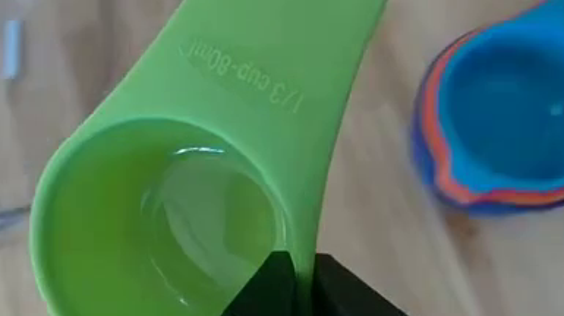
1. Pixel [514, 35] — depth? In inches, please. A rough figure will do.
That's 8 in.
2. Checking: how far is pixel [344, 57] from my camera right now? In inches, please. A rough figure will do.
The camera is 4 in from pixel [344, 57].
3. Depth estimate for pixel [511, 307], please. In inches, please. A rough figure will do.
9 in, roughly.
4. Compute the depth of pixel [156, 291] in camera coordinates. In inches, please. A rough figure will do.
The camera is 5 in from pixel [156, 291].
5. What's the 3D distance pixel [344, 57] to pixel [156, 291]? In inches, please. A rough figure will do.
Looks like 3 in.
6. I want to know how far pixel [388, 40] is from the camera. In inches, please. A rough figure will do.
The camera is 11 in from pixel [388, 40].
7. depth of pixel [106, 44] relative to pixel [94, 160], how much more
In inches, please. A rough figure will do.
Pixel [106, 44] sits 8 in further back.
